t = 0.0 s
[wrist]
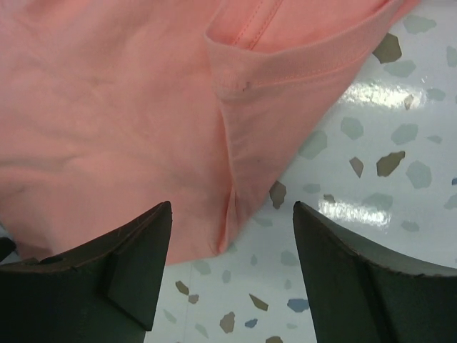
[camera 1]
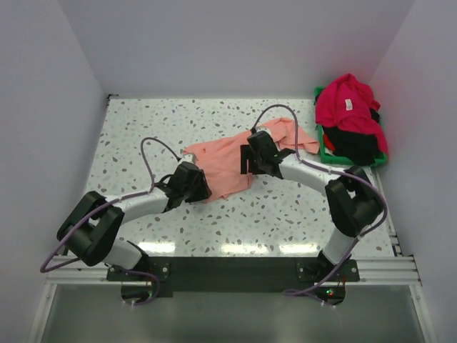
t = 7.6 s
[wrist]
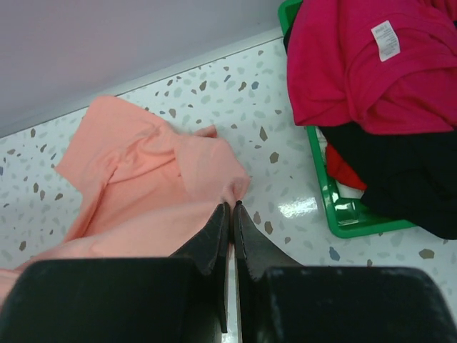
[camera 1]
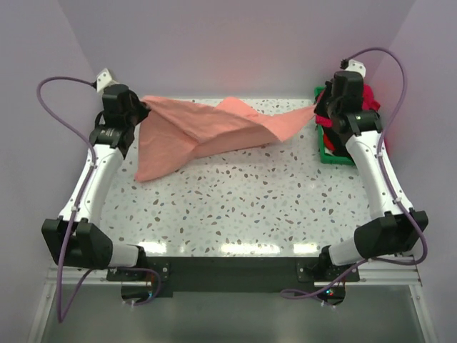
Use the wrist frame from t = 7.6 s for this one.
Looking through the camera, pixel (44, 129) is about fifty-seven centimetres away.
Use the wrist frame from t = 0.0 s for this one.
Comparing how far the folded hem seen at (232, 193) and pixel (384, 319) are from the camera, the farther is the folded hem seen at (232, 193).
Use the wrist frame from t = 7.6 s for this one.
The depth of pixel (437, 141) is thirty-three centimetres.
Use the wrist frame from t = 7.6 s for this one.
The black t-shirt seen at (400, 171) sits thirty-four centimetres from the camera.
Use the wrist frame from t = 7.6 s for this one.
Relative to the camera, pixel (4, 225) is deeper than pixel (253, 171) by nine centimetres.
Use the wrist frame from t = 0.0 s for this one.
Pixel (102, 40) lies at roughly eighteen centimetres from the camera.
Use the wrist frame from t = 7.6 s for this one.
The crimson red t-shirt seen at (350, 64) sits thirty-five centimetres from the camera.
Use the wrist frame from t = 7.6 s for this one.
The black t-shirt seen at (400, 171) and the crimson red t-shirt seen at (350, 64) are fifteen centimetres apart.
